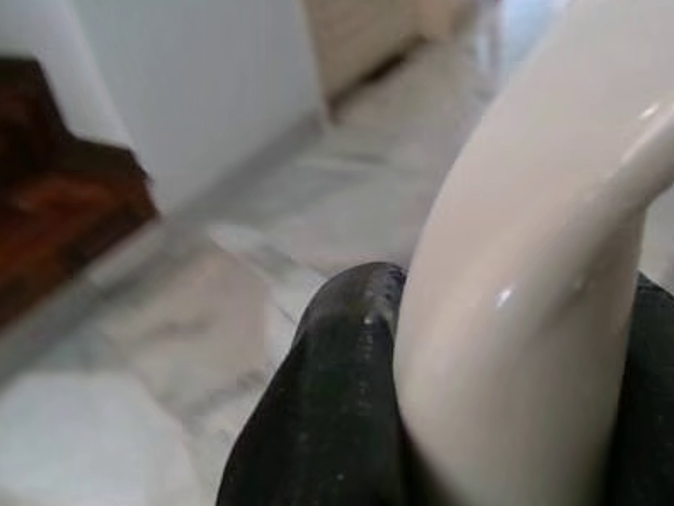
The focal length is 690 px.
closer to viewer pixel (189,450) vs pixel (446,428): Pixel (446,428).
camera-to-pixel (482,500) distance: 2.4 inches.
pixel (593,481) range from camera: 2.4 inches.
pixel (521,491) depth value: 2.3 inches.
